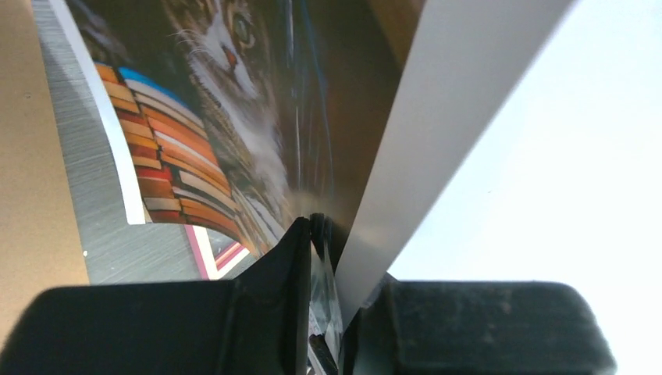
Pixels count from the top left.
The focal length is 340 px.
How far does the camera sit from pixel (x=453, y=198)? 70.9 centimeters.
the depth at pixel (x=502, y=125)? 61.4 centimeters.
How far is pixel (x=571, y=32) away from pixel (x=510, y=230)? 36.2 centimeters.
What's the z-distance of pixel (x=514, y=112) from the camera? 59.7 centimeters.
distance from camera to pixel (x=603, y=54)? 51.0 centimeters.
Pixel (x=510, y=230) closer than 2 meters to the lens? Yes.
